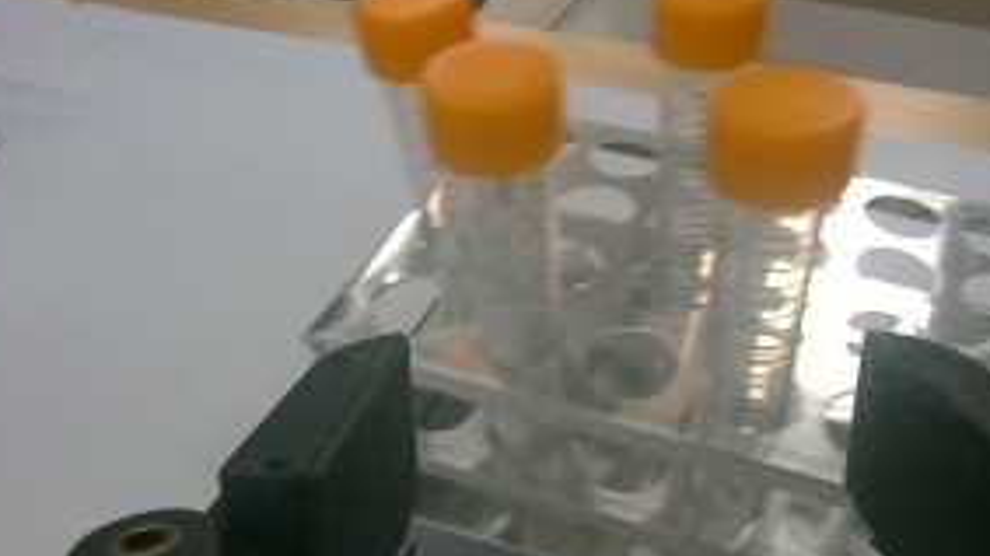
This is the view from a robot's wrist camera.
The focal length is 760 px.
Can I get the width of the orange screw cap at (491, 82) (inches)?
0.7 inches.
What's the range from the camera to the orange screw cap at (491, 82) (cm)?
10.5 centimeters.
